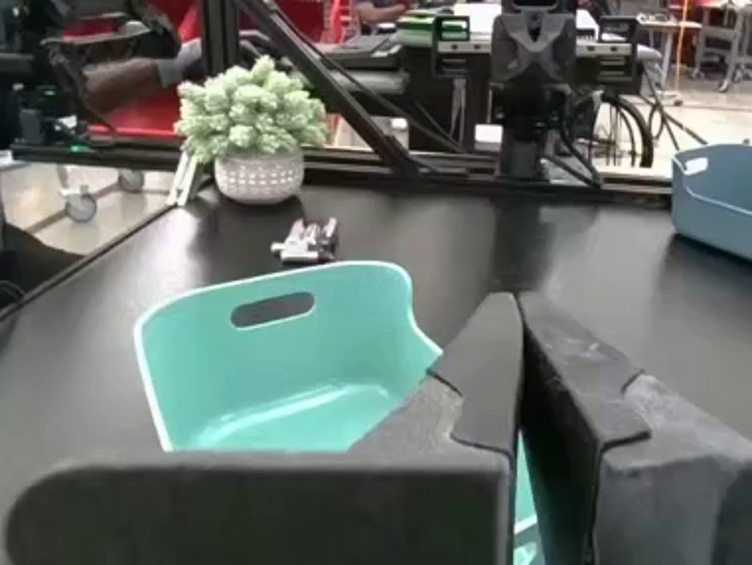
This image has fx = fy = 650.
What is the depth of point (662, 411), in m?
0.07
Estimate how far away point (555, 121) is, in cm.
73.5
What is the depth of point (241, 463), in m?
0.04
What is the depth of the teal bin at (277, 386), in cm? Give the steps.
Real size ≈ 14.6 cm
Edge pixels: (147, 389), (429, 341)
Size in pixels = √((429 − 147)² + (389 − 341)²) = 286 px
Depth = focal length × real size / size in pixels = 650 × 14.6 / 286 = 33.2 cm
